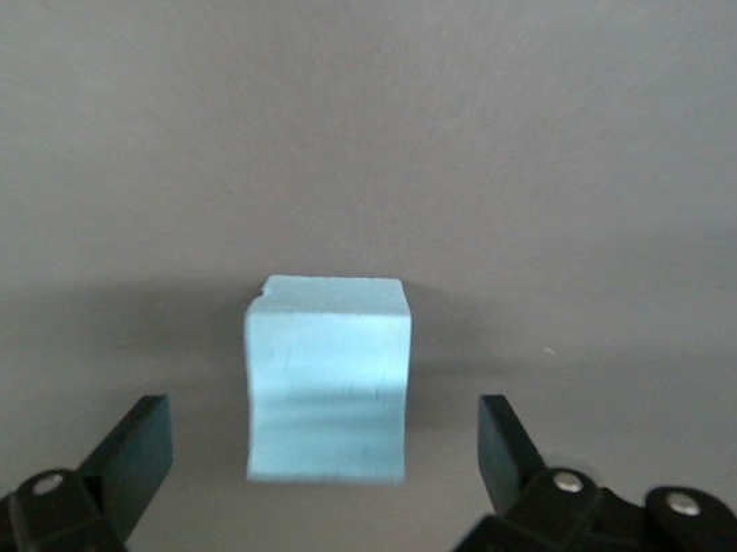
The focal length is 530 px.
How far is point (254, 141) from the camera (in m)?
0.23
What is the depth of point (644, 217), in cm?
23.6
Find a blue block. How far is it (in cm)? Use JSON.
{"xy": [327, 341], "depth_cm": 17.9}
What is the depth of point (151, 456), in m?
0.14
